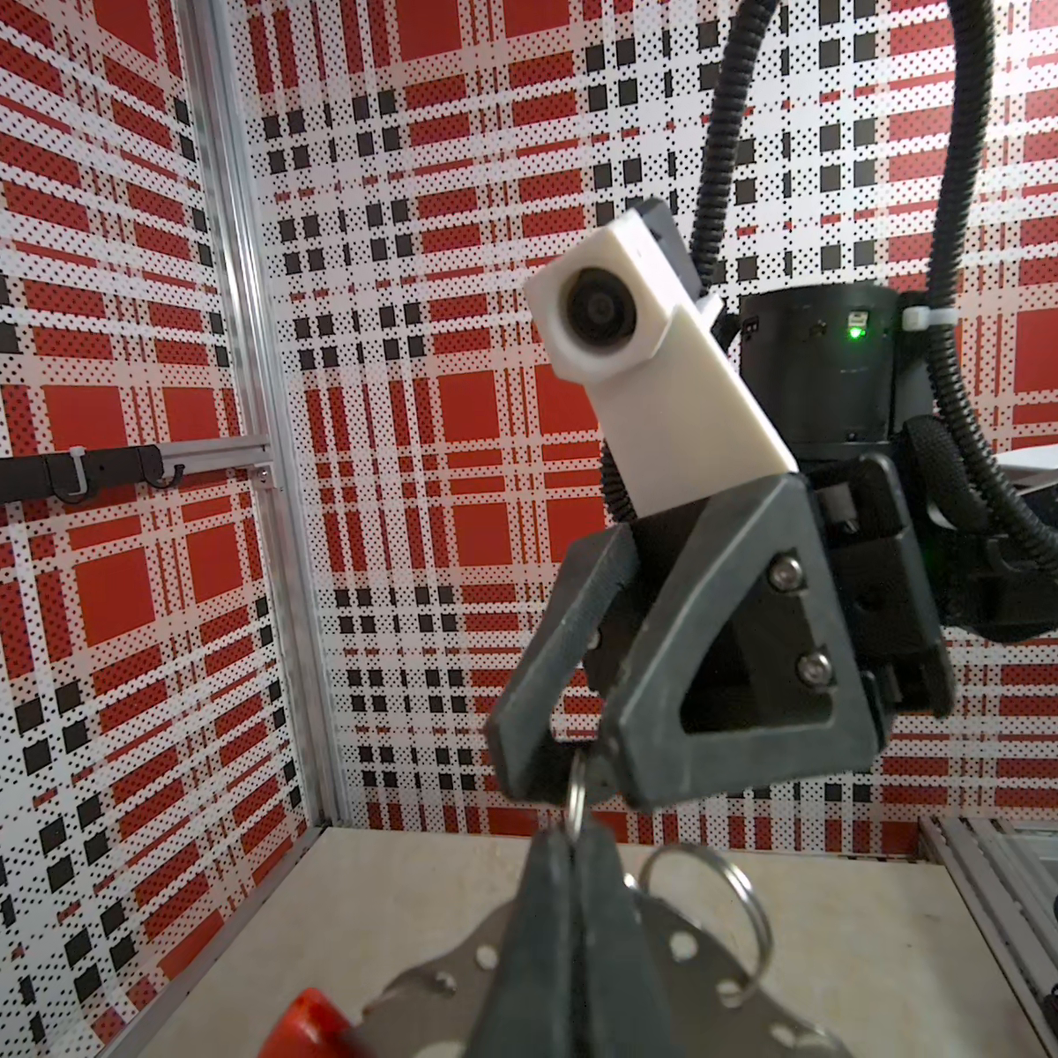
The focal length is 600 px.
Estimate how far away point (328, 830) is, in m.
0.744
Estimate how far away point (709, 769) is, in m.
0.105
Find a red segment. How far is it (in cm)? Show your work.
Position in the image: (115, 592)
Edge pixels: (108, 556), (122, 633)
Size in the image = √((122 - 108)² + (633 - 556)²) = 78 px
Actual size ≈ 6.8 cm
Distance = focal length × actual size / size in the image = 600 × 6.8 / 78 = 52.3 cm
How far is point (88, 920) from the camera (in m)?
0.524
